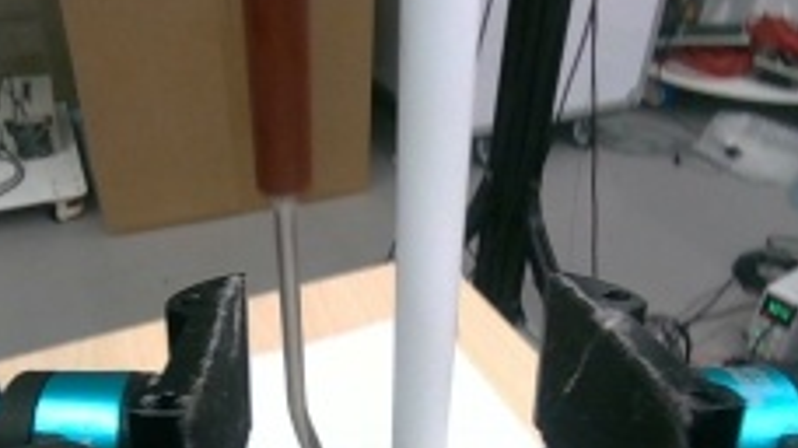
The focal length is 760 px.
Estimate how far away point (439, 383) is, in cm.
23.2
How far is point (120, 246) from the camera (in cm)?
194.8
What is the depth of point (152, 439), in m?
0.074
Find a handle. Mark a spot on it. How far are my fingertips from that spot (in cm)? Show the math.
Where the fingertips would meet: pixel (379, 351), depth ≈ 11.2 cm
Handle: pixel (285, 162), depth ≈ 21.6 cm
Forward = object depth - fingertip depth = 21.6 - 11.2 = 10.4 cm
Right of the fingertips ≈ -1.8 cm
Down from the fingertips ≈ -4.7 cm
Total distance = sqrt(forward^2 + right^2 + down^2) = sqrt(10.4^2 + (-1.8)^2 + (-4.7)^2) = 11.6 cm
